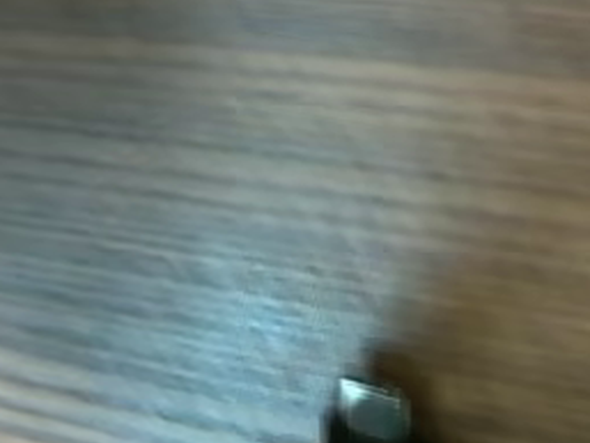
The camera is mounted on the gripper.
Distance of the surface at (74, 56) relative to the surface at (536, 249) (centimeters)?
roughly 5.9 centimeters
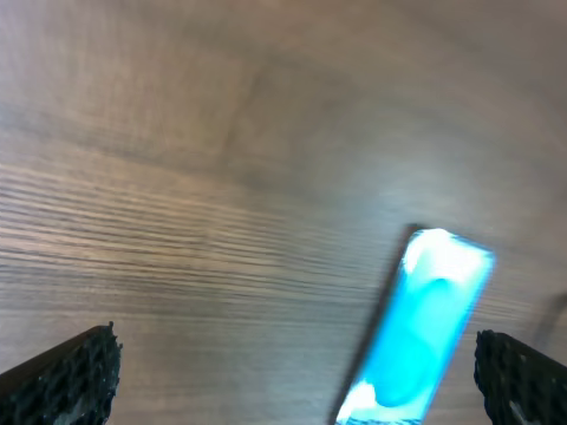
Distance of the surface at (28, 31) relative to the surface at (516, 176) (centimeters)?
roughly 28.0 centimeters
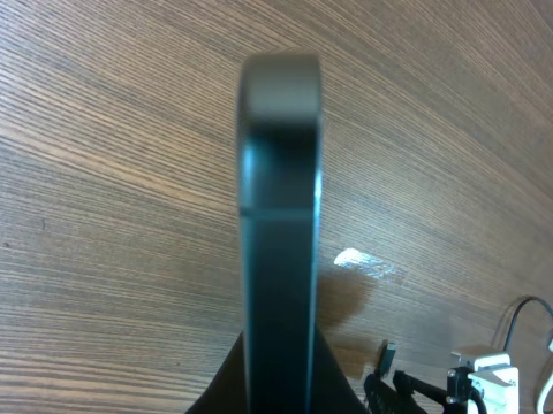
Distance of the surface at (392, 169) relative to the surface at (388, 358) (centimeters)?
roughly 19.4 centimeters
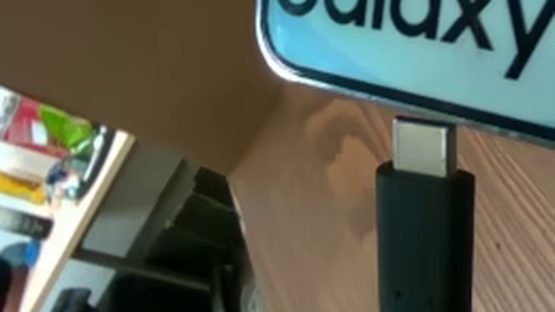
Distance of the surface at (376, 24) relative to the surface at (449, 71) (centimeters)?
roughly 1.2 centimeters
